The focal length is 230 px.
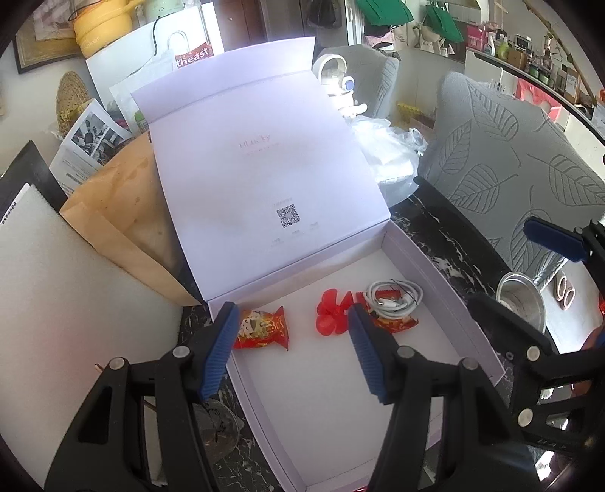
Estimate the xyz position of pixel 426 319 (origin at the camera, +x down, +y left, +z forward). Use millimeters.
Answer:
(88, -152, 227)

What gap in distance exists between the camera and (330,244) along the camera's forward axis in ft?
0.784

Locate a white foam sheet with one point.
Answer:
(56, 302)

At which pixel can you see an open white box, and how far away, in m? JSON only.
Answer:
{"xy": [340, 397], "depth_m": 0.194}

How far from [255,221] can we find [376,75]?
1.511 feet

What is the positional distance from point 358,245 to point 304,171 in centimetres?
10.3

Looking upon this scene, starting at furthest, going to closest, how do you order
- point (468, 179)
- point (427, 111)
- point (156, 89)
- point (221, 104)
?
point (427, 111) → point (468, 179) → point (221, 104) → point (156, 89)

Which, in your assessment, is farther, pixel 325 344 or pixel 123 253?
pixel 325 344

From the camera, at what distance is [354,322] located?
108 millimetres

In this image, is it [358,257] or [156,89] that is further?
[358,257]

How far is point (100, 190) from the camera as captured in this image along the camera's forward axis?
0.162 m

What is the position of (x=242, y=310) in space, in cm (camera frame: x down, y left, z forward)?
(7.7, 6.0, 25.3)

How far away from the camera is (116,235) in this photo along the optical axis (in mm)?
160

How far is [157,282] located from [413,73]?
242.4 centimetres

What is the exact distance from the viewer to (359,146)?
0.250 metres

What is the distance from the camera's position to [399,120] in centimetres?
187.6

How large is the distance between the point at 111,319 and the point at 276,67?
0.342 m

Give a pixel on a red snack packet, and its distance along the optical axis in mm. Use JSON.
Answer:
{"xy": [261, 327], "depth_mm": 221}

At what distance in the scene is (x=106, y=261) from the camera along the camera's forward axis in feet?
0.598

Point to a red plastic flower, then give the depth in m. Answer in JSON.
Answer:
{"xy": [333, 312], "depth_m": 0.224}

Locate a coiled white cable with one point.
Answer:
[393, 298]

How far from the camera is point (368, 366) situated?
0.083m

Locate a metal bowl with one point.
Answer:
(521,302)
